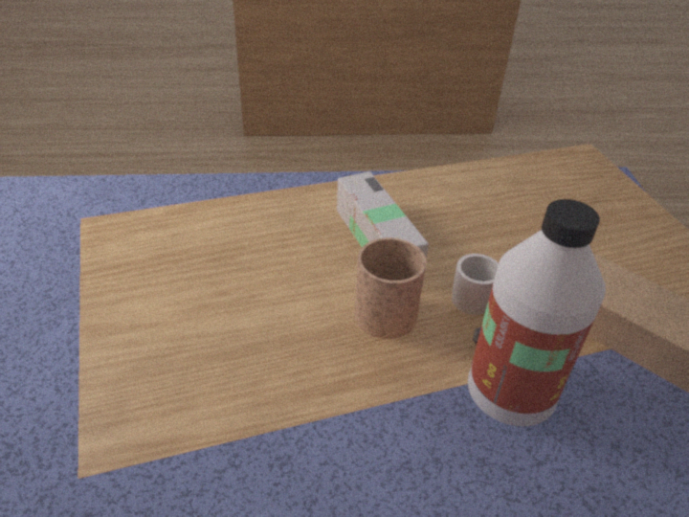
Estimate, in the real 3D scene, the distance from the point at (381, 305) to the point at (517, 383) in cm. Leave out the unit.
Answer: 12
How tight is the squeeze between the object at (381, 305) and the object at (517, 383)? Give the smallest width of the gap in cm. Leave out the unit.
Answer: 6
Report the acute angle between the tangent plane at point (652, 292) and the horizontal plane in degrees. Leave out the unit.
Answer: 0
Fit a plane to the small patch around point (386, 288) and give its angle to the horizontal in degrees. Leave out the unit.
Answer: 90
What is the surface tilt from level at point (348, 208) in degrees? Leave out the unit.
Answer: 90
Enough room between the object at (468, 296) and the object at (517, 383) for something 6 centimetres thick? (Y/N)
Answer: N.
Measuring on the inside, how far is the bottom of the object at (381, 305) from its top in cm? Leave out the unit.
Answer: 6
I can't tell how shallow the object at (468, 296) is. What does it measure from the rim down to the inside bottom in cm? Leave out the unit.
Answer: 3
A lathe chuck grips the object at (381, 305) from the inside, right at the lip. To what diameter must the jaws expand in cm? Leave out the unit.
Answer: 5
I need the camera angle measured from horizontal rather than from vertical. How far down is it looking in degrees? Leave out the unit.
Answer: 41
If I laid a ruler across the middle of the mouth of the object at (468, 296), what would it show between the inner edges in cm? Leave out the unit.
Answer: 3
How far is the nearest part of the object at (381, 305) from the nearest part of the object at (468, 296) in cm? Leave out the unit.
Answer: 3
